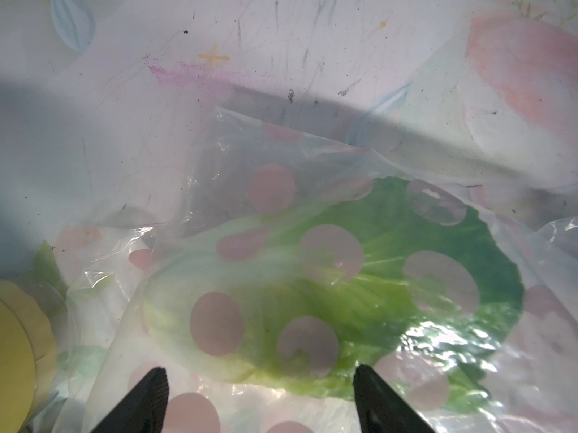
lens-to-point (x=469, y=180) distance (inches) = 8.7
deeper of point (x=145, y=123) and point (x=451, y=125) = point (x=451, y=125)
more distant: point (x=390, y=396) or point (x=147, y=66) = point (x=147, y=66)
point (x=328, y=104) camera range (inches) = 8.0
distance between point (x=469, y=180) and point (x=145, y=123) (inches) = 10.4
